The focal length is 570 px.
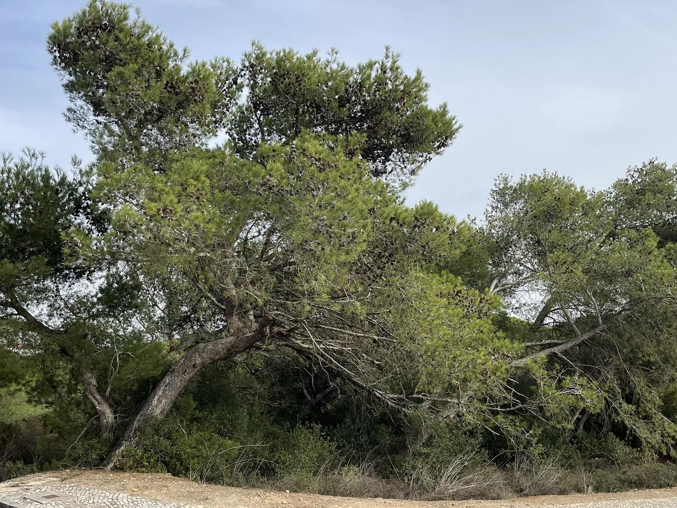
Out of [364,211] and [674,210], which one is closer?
[364,211]

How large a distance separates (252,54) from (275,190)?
14.4ft

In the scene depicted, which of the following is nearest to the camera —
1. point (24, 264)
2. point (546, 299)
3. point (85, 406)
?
point (24, 264)

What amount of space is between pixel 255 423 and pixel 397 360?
4.62 meters

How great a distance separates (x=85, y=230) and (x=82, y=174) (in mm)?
1282

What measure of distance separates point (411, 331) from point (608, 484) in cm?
717

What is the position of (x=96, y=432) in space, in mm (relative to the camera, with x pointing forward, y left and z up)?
(12360, 5279, -3892)

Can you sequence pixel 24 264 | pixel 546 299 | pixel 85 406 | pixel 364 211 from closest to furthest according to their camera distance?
pixel 364 211, pixel 24 264, pixel 85 406, pixel 546 299

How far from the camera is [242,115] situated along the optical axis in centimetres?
1289

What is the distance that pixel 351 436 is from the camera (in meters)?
15.1

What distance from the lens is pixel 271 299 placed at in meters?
10.8

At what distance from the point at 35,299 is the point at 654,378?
1597cm

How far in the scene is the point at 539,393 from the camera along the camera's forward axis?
1305cm

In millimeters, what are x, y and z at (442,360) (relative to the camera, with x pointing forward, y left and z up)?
(10792, -1998, -2042)

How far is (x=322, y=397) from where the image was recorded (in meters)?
16.0

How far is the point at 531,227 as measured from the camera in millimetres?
16019

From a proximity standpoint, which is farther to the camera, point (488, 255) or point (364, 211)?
point (488, 255)

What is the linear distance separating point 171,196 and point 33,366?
569cm

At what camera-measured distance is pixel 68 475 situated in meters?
9.86

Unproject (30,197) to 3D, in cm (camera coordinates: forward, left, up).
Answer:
(1224, 649, 117)

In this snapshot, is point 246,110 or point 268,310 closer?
point 268,310

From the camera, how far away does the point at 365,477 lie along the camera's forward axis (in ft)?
40.6

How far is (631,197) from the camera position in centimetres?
1801
